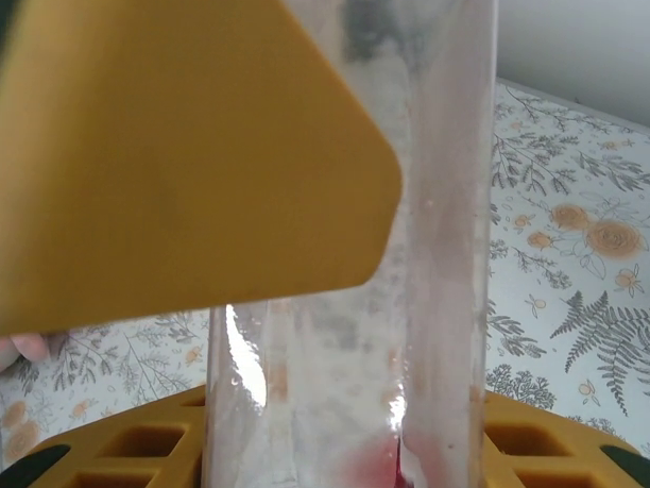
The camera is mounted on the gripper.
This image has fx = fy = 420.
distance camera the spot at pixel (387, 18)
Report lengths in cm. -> It's about 6.9 centimeters away.
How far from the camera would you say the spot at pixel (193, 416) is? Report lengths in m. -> It's roughly 0.073 meters from the lens.
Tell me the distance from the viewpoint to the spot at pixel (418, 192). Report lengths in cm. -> 6.9 centimeters from the camera.
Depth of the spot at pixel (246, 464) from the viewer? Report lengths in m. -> About 0.064 meters.
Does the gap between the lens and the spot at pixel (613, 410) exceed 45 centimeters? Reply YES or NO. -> NO.
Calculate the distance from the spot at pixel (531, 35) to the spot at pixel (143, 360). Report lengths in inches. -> They're about 23.4 inches apart.
